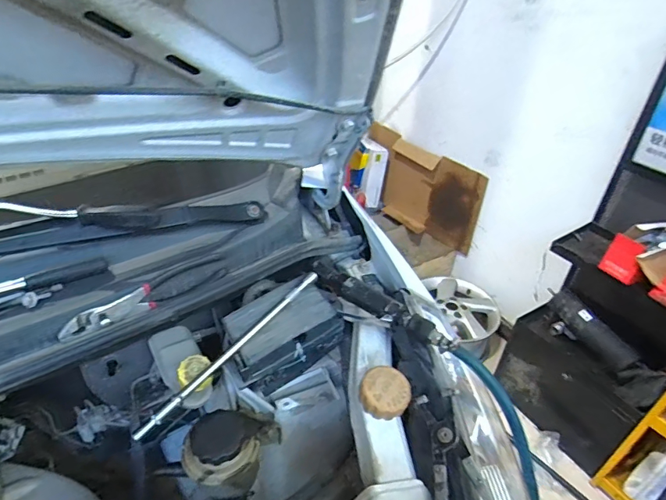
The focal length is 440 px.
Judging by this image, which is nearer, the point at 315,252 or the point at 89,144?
the point at 89,144

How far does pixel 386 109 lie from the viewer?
7.982ft

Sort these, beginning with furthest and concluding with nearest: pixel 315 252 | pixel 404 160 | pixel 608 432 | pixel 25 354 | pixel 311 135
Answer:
pixel 404 160 → pixel 608 432 → pixel 315 252 → pixel 311 135 → pixel 25 354

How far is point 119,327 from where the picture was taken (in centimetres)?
50.0

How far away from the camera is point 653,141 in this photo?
1.332 meters

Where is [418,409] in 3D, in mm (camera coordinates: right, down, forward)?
(105, 196, 529)

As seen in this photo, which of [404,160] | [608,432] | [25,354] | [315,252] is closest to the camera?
[25,354]

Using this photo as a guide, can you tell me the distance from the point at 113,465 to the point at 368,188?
182.3cm

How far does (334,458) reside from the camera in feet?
2.424

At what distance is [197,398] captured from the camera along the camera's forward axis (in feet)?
2.018

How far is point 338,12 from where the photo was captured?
15.96 inches

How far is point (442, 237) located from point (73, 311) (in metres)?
2.027

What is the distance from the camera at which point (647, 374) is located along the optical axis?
151.4 centimetres

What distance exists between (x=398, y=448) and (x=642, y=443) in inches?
61.77

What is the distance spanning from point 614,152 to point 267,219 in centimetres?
126.5

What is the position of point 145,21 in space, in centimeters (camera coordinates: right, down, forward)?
(-15.0, -18.3, 36.4)

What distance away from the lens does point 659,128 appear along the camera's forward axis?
133.1cm

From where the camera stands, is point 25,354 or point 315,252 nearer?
point 25,354

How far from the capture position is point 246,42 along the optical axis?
1.456 feet

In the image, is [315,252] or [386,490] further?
[315,252]

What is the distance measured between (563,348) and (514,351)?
20.3cm

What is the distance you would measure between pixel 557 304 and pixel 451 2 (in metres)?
1.308

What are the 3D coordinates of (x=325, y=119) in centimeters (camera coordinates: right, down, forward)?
(-0.9, -16.2, 55.4)
